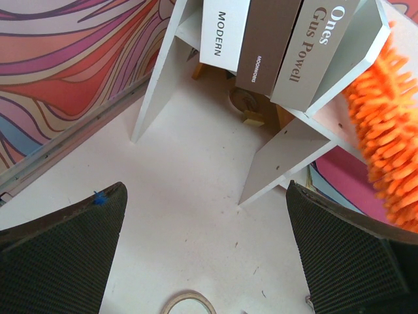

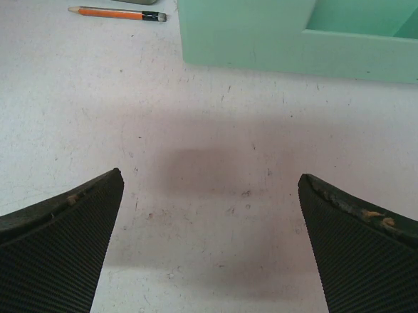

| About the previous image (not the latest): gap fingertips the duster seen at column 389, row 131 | 23.0 cm |
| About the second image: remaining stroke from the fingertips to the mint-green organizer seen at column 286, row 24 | 9.3 cm |
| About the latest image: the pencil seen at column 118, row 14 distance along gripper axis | 15.7 cm |
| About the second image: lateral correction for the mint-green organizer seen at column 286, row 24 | right |
